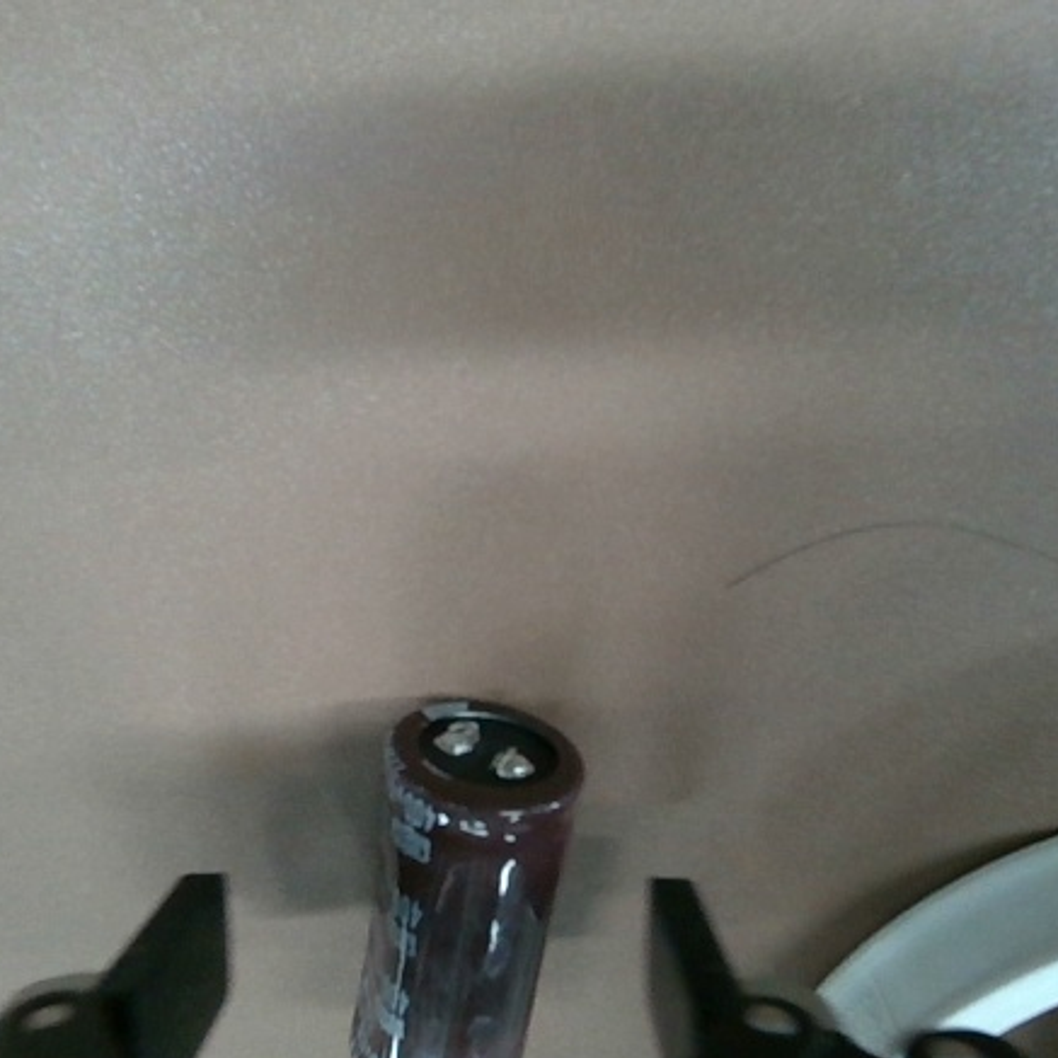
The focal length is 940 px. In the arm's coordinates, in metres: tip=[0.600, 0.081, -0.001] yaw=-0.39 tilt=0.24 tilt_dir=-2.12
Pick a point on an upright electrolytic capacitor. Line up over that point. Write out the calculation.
Upright electrolytic capacitor: at (468, 909)
Spot straight below the gripper: (435, 946)
Error right in the image ≈ 0.008 m
Error up in the image ≈ 0.026 m
Image right, in the arm's axes = (cos(yaw), sin(yaw)) = (cos(-0.39), sin(-0.39)) = (0.925, -0.380)
Image up, in the arm's axes = (-sin(yaw), cos(yaw)) = (0.380, 0.925)
Move = error right * image right + error up * image up = 0.008 * (0.925, -0.380) + 0.026 * (0.380, 0.925) = (0.017, 0.021) m
Goal = tip + move = (0.600, 0.081) + (0.017, 0.021) = (0.617, 0.102) m
Distance to move = sqrt(0.017^2 + 0.021^2) = 0.027 m
Already lined up (within 0.02 m)? 0.027 >= 0.02, so no
